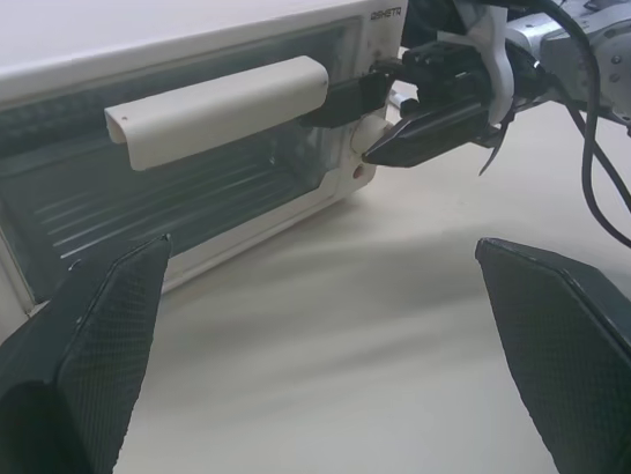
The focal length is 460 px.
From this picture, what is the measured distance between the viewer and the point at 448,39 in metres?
0.27

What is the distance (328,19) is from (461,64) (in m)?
0.08

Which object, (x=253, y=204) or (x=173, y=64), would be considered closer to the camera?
(x=173, y=64)

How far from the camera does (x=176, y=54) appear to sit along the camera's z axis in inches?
8.23

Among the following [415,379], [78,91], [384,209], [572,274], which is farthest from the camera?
[384,209]

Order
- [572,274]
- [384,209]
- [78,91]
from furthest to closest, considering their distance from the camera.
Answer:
1. [384,209]
2. [78,91]
3. [572,274]

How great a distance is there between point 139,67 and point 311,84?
8.9cm

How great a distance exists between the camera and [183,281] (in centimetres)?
32.0

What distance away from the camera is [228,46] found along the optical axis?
0.23m

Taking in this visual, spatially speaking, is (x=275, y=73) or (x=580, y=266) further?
(x=275, y=73)

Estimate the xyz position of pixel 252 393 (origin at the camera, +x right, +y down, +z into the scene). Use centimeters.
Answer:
(-3.8, 9.5, 27.6)

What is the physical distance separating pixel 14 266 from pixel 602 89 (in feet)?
1.17

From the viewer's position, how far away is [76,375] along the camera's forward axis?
0.195 feet

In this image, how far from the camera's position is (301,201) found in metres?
0.37

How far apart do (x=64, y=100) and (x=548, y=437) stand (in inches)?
8.46

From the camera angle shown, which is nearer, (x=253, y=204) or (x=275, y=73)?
(x=275, y=73)

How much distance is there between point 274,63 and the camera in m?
0.26

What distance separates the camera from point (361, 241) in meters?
0.39

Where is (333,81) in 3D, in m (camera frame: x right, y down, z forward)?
(0.012, -0.104, 0.301)

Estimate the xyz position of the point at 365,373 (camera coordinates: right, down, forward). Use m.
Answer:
(0.032, 0.087, 0.293)

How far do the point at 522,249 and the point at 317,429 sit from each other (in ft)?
0.68

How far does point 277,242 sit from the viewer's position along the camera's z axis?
14.79 inches

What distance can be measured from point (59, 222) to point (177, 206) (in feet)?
0.27
